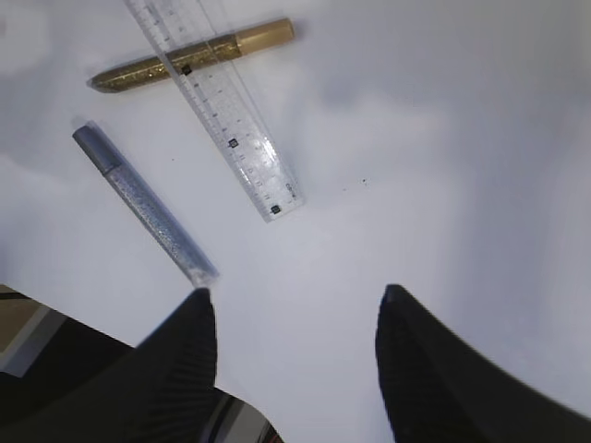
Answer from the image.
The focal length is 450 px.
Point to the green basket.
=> Not in this picture.
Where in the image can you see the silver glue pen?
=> column 143, row 202
